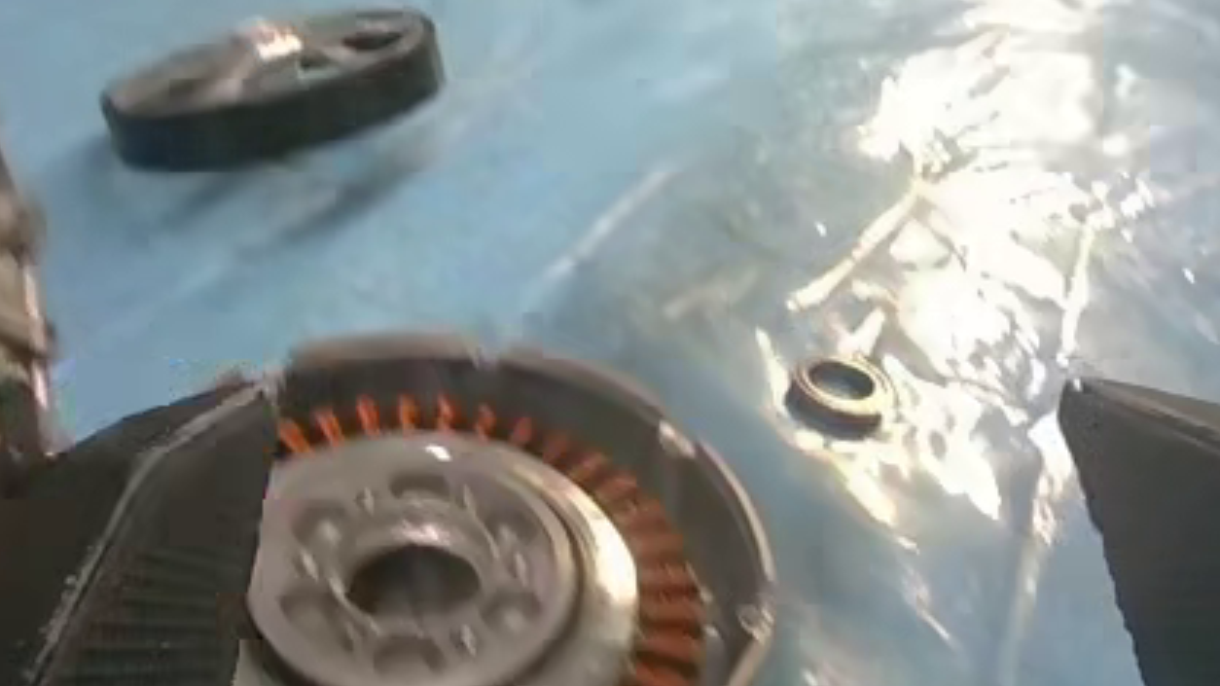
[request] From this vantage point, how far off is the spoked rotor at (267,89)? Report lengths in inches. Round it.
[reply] 10 inches
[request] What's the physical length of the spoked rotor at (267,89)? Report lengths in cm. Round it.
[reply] 8 centimeters
